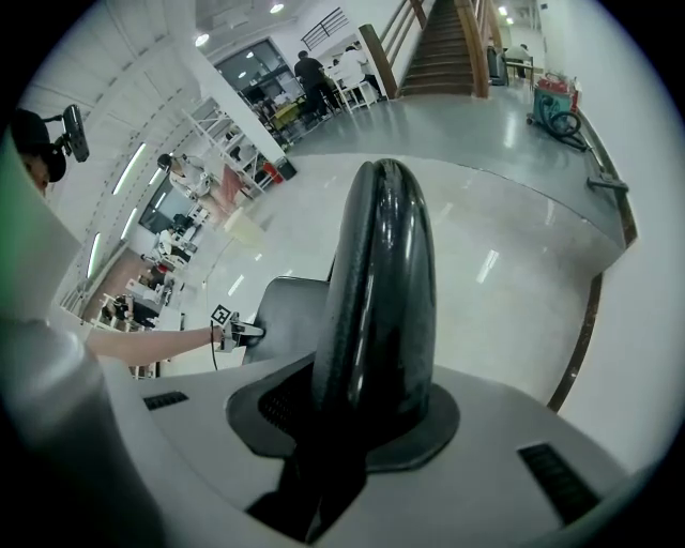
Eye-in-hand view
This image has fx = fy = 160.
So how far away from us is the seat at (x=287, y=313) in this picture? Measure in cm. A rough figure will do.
It's about 48 cm away.
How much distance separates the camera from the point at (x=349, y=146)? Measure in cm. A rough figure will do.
Looks like 130 cm.
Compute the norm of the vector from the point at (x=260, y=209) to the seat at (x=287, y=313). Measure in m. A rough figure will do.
About 2.38 m apart.
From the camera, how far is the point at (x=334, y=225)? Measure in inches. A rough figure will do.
The camera is 50 in from the point at (x=334, y=225).
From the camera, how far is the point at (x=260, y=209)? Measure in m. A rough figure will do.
2.27 m.
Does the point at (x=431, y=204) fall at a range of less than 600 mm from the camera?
No
